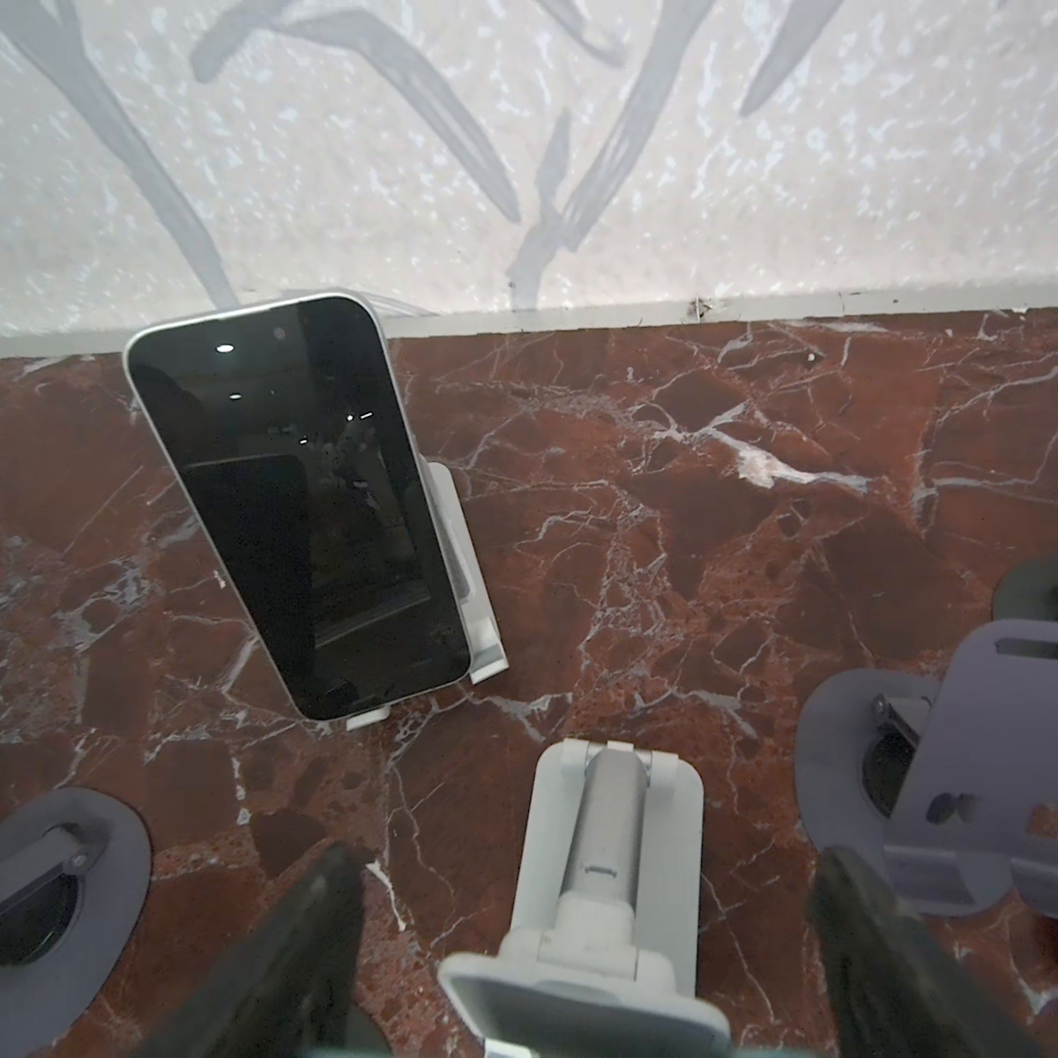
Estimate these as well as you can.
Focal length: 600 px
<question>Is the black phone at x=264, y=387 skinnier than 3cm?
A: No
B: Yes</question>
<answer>A: No</answer>
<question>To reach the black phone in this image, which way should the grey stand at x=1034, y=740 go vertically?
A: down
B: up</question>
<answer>B: up</answer>
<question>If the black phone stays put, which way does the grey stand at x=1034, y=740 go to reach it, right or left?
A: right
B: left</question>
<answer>B: left</answer>
